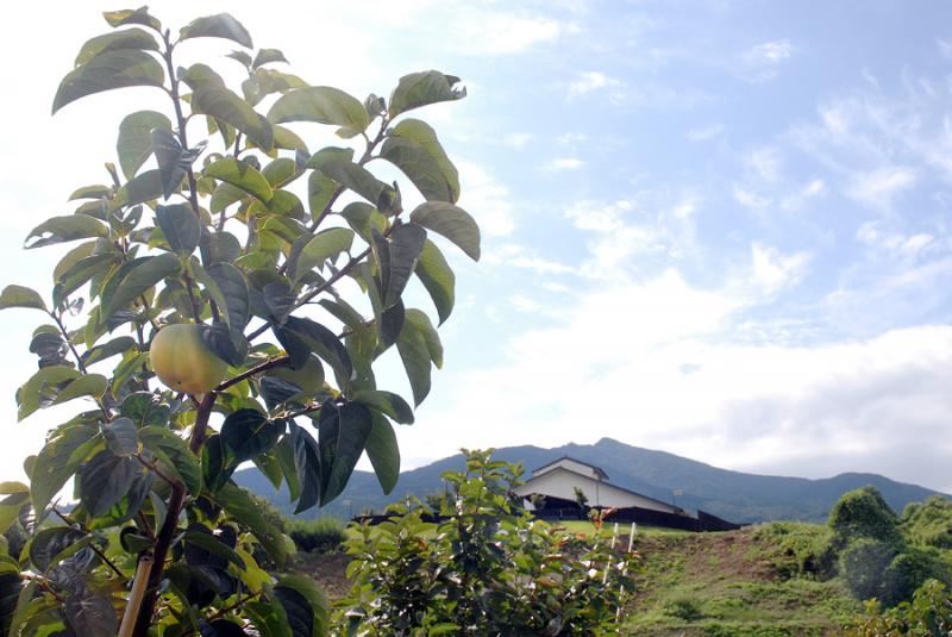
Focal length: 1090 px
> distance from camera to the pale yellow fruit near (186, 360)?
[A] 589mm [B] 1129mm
B
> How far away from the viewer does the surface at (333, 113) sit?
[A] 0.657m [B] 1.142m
B
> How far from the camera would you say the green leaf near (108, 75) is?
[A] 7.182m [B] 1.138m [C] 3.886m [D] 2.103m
B
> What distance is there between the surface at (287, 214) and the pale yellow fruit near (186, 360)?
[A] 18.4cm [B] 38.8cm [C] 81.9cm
A
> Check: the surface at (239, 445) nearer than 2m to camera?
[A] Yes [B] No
A
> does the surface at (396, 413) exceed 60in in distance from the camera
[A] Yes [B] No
B
